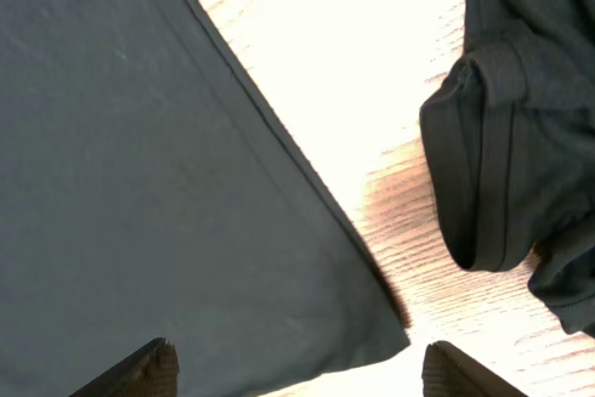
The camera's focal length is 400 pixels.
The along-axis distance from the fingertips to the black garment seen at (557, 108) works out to 10.5 centimeters.
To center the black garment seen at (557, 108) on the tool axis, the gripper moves 11.3 centimeters right and 4.3 centimeters up.
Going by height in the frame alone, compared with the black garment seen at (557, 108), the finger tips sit lower.
